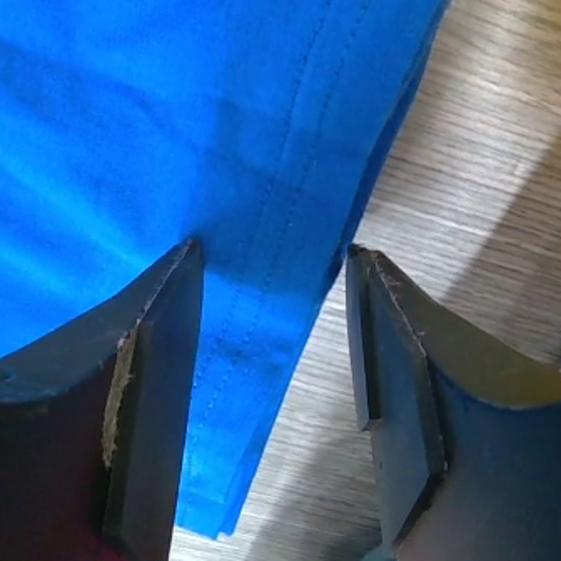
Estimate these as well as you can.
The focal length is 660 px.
For the blue cloth at (x=49, y=59) to come late in a sideways sweep across the picture, which side should the sweep start on, left or right? -> right
Is less or more of the blue cloth at (x=49, y=59) found on the photo's left half than on its right half? -> more
